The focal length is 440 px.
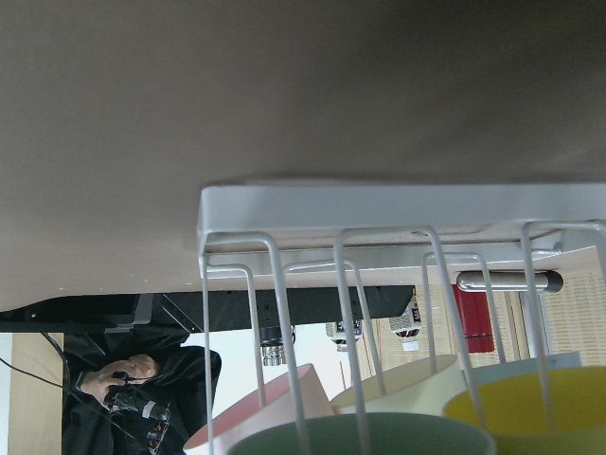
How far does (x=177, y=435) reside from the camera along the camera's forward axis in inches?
55.26

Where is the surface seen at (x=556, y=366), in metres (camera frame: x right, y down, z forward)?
(0.135, 0.073, 0.234)

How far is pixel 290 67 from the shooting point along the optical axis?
77 millimetres

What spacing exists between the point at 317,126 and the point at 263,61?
2.9 centimetres

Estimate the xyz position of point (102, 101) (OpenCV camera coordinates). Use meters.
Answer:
(-0.038, -0.024, 0.083)

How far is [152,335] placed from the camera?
1.342 m

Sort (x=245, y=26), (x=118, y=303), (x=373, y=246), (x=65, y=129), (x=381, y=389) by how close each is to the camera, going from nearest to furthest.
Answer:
(x=245, y=26) < (x=65, y=129) < (x=381, y=389) < (x=373, y=246) < (x=118, y=303)

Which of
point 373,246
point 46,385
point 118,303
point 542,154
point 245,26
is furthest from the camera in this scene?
point 46,385

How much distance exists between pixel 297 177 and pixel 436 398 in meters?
0.143

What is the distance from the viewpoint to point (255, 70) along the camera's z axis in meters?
0.077

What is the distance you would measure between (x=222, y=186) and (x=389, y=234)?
13.0cm

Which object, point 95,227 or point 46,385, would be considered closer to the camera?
point 95,227

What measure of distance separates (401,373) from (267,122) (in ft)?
0.706

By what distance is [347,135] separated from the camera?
0.108 m

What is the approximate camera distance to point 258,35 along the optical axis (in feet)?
0.223

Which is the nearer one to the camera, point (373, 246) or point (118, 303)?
point (373, 246)

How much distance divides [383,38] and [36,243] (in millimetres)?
184

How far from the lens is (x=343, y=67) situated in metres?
0.079

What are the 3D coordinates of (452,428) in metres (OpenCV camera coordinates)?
(0.049, 0.066, 0.145)

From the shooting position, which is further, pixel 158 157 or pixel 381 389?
pixel 381 389

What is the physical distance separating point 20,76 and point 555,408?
196mm

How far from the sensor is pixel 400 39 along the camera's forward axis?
0.072 meters

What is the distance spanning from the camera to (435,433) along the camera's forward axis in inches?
5.82
